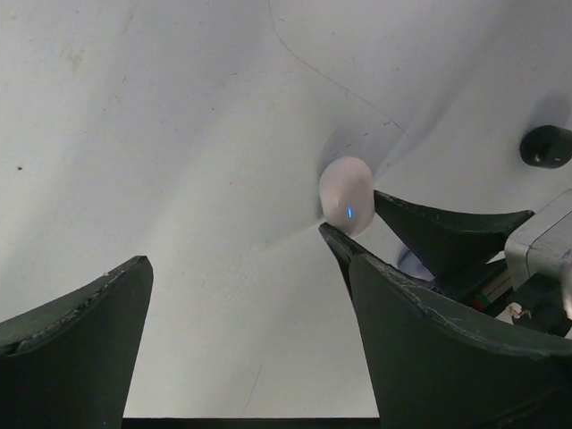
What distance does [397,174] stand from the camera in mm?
319

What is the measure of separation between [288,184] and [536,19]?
0.768ft

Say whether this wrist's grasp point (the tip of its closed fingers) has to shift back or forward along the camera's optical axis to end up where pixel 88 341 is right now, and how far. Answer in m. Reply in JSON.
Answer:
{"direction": "back", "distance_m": 0.059}

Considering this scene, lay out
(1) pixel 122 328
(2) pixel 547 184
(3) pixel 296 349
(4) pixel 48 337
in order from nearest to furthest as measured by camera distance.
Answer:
(4) pixel 48 337
(1) pixel 122 328
(3) pixel 296 349
(2) pixel 547 184

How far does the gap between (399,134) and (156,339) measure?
9.36 inches

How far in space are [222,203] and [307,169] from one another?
2.57 inches

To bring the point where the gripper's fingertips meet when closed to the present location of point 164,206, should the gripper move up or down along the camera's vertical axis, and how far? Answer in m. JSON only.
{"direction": "up", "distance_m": 0.024}

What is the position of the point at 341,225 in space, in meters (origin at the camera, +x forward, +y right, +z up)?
(0.285, 0.040, -0.008)

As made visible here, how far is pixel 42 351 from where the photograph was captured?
2.74 inches

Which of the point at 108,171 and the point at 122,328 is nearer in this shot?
the point at 122,328

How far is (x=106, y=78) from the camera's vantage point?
0.593 ft

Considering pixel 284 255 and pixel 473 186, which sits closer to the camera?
pixel 284 255

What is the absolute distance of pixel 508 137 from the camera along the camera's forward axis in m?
0.369

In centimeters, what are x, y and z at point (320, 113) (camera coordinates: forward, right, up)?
(25.4, 2.2, 6.6)

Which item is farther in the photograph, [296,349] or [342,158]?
[296,349]

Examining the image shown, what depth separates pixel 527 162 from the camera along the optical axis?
0.386 m

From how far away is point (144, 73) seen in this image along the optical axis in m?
0.188

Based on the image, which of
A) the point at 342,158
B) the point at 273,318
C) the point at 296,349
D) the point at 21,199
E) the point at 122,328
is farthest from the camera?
the point at 296,349

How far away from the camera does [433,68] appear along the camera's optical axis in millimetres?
283

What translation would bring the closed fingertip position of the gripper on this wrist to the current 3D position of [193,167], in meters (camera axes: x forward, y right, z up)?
(0.078, -0.041, 0.047)

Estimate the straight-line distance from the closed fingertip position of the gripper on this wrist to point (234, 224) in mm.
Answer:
117

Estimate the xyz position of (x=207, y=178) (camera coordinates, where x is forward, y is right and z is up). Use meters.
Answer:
(0.235, -0.049, 0.022)

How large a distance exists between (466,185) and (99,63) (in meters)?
0.329

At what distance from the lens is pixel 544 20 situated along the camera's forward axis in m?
0.315

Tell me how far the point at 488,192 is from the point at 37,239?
393mm

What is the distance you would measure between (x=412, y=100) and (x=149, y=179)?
7.68 inches

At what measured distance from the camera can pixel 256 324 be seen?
0.326 m
